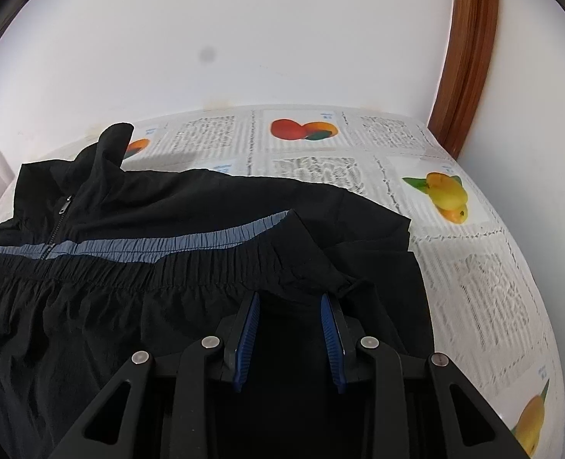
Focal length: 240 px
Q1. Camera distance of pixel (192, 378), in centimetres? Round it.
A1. 5 centimetres

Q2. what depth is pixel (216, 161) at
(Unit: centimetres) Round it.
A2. 23 centimetres

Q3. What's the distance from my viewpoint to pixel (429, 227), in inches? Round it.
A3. 6 inches

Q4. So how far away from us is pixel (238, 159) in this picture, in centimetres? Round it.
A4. 23 centimetres

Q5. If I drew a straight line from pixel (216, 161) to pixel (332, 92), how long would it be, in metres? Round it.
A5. 0.20 metres

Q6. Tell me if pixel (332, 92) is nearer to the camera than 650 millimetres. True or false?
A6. true

